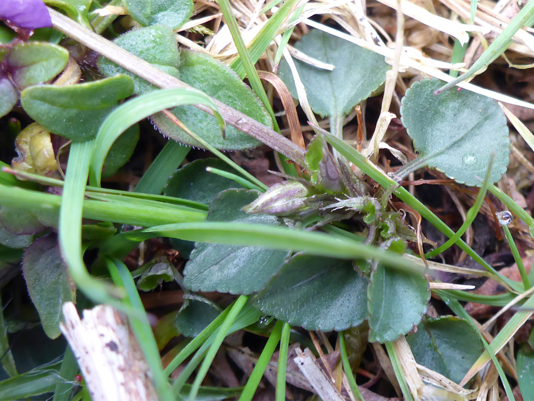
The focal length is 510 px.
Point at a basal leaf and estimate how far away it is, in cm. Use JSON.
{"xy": [220, 91], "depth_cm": 9.8}
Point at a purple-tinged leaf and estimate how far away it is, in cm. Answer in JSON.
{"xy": [48, 282], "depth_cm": 9.1}
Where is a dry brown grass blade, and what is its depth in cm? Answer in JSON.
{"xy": [287, 106], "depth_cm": 10.3}
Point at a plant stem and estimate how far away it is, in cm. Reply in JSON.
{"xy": [173, 82], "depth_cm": 9.4}
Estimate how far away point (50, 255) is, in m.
0.092
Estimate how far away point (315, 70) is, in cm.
10.9
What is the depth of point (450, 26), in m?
0.109
